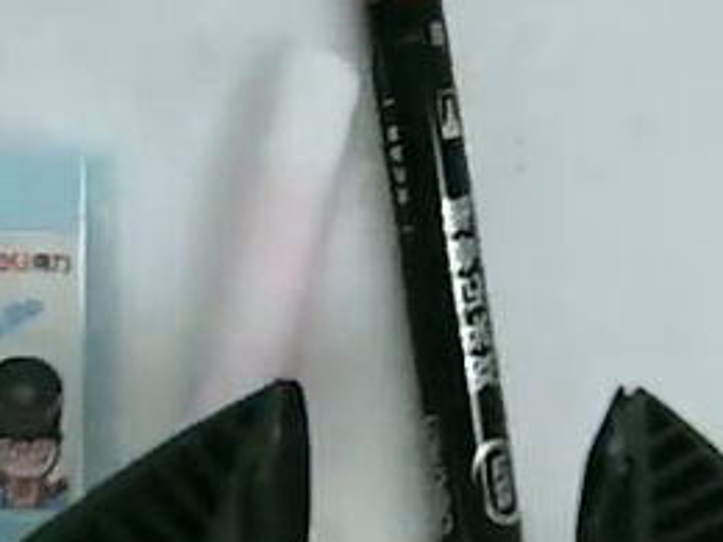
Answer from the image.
> Is the point at <140, 287> less than 10 centimeters out from the lens? (Y/N)
N
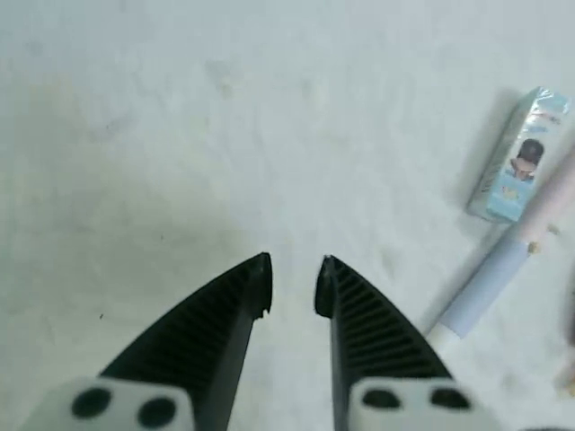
> Is the point at <314, 240> less than 8 centimeters out from the lens? (Y/N)
N
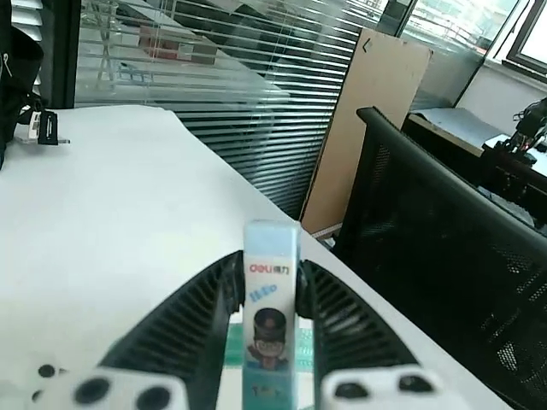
> Is the point at <470, 383> less than 20 centimeters out from the lens? (Y/N)
N
